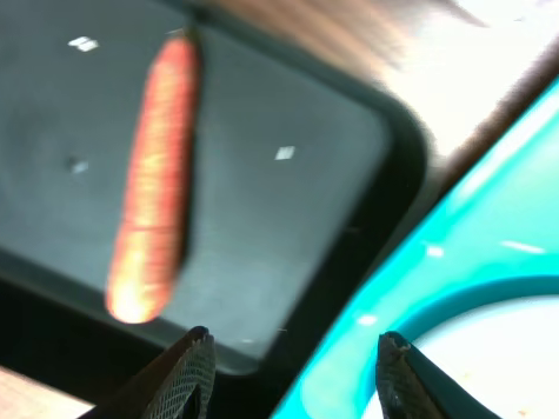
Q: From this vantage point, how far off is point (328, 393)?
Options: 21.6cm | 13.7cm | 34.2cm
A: 21.6cm
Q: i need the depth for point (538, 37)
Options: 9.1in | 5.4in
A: 5.4in
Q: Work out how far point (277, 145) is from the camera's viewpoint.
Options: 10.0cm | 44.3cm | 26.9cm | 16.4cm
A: 16.4cm
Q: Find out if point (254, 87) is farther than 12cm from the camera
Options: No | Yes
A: Yes
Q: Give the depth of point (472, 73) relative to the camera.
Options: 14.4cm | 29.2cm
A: 14.4cm
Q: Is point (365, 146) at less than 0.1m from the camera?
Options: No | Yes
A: No
